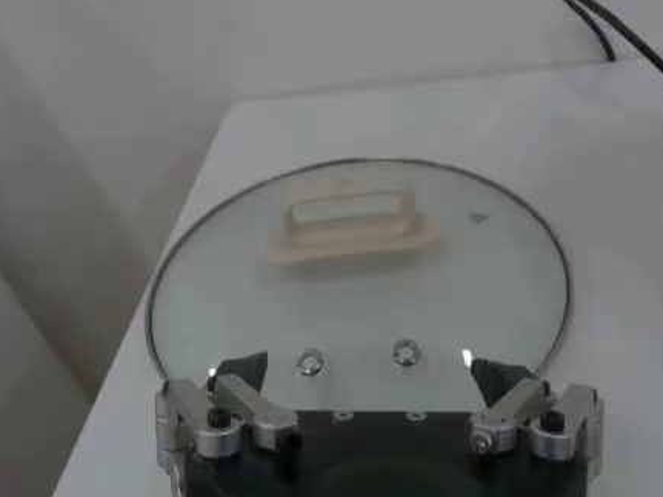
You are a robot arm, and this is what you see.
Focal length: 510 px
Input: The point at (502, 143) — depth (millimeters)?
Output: approximately 462mm
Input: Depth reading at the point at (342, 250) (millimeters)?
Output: approximately 318mm
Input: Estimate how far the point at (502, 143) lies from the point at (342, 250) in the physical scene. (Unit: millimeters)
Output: approximately 231mm
